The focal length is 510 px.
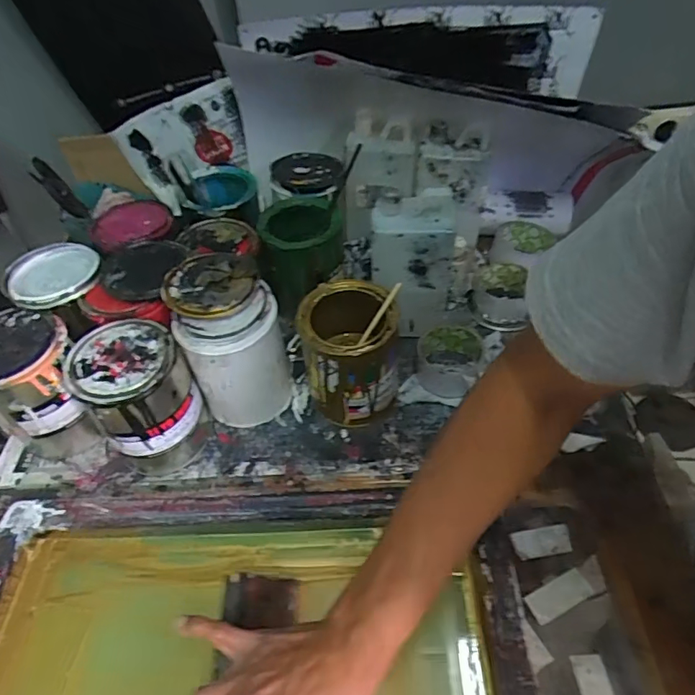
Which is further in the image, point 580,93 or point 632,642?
point 580,93

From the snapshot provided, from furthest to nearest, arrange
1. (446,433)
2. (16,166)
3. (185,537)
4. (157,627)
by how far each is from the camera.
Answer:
(16,166), (185,537), (157,627), (446,433)

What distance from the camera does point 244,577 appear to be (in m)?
0.44

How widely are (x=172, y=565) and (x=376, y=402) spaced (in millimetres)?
273

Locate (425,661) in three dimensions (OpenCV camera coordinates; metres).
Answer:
(0.068, 0.275, 0.446)

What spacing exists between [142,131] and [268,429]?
0.47 metres

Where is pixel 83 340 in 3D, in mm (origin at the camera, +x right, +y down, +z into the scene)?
(-276, -7, 532)

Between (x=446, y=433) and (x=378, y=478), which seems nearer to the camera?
(x=446, y=433)

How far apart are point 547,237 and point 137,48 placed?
66.1 centimetres

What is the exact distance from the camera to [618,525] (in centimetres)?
52.2

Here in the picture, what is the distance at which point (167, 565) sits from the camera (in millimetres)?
517

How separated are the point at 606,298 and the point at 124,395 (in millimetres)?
415

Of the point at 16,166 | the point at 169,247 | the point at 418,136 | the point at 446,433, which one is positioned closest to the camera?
the point at 446,433

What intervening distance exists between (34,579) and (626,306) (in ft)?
1.92

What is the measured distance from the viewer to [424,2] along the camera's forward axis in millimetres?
592

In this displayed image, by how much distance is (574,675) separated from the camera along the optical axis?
444mm

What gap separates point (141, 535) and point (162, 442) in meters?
0.10

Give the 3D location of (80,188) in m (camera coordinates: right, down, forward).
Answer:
(-0.403, -0.241, 0.771)

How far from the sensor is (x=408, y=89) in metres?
0.61

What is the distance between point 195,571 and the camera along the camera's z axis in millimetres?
512

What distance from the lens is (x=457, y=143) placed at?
654 mm

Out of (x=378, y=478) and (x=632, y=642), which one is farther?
(x=378, y=478)

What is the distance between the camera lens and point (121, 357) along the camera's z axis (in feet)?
1.69
